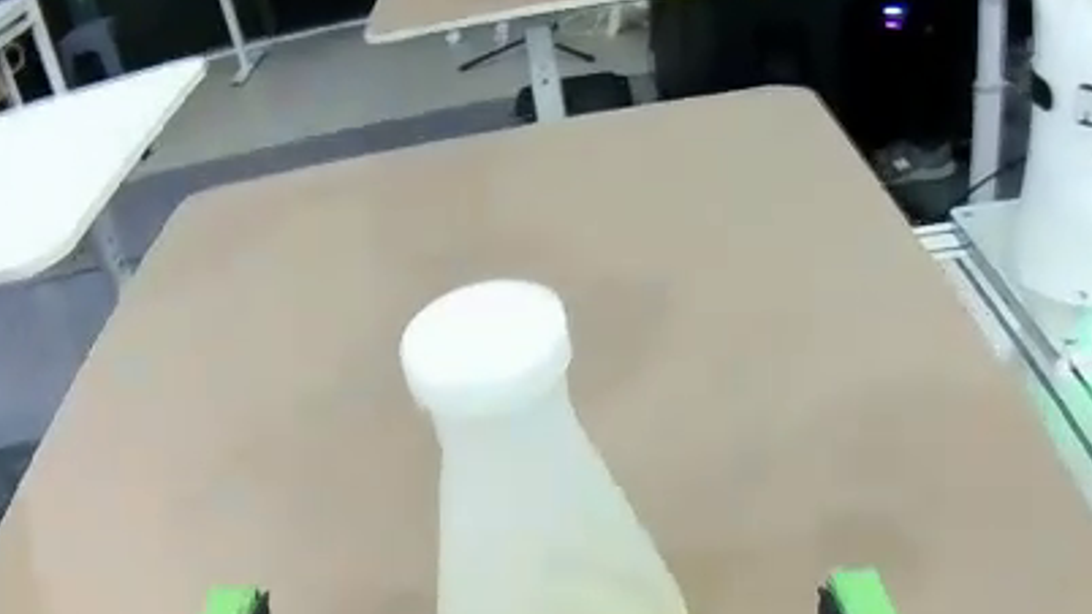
depth of the white cap at pixel (484, 346) - 0.298 m
lens-to-flask at pixel (563, 612) distance - 0.332 m
the white cap at pixel (484, 346) grasp width - 0.051 m
